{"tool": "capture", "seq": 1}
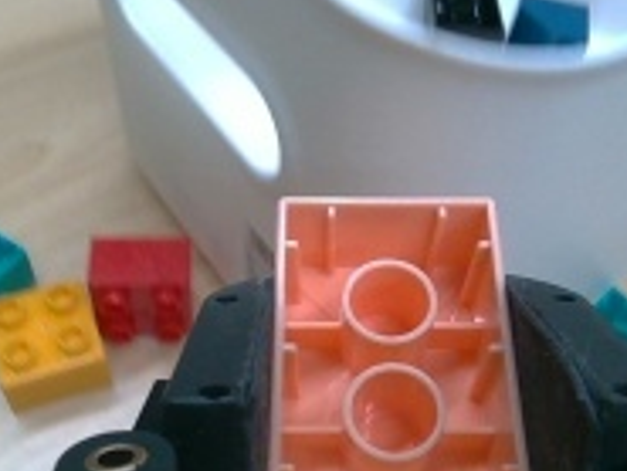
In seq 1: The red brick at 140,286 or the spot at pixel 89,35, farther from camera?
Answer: the spot at pixel 89,35
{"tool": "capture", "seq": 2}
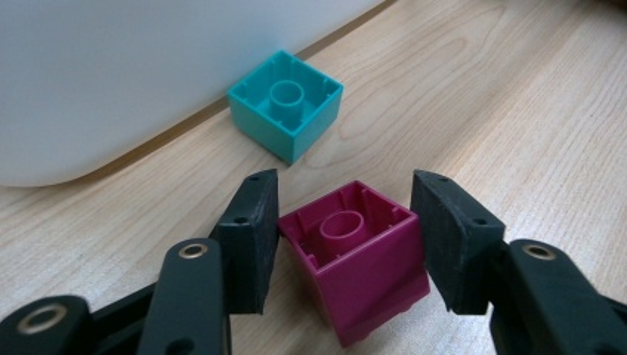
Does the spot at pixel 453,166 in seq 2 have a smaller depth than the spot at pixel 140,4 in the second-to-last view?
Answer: yes
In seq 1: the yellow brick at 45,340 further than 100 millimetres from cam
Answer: yes
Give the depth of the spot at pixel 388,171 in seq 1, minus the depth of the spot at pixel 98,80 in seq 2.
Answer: 57 millimetres
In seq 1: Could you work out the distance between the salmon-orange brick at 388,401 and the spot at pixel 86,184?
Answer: around 224 millimetres
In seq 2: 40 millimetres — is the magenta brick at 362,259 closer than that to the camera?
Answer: no
